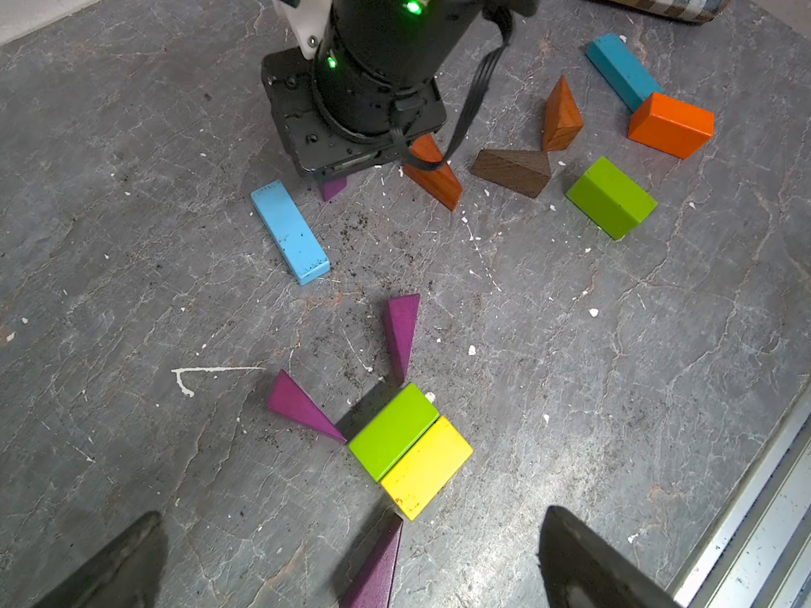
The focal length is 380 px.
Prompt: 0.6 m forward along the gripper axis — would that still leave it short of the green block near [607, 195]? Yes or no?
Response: No

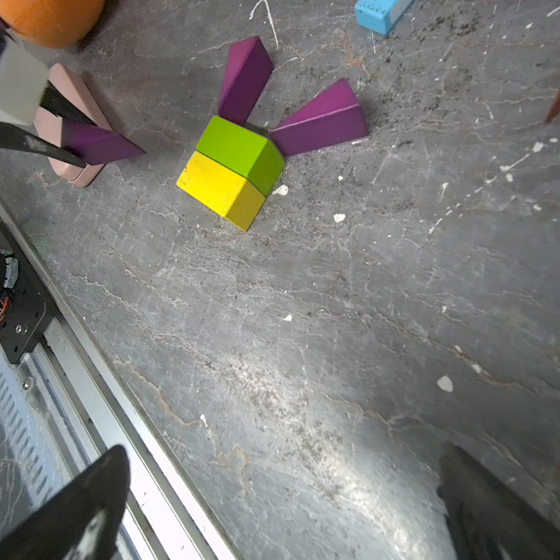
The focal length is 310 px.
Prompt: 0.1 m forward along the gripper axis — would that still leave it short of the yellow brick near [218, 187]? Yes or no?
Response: Yes

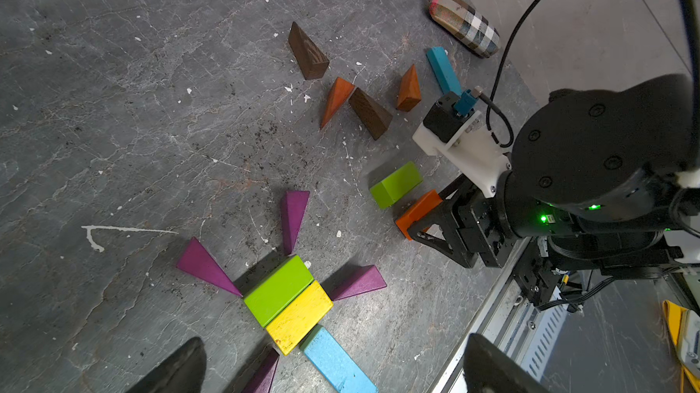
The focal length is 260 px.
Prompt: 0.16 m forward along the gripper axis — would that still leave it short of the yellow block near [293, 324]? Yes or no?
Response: No

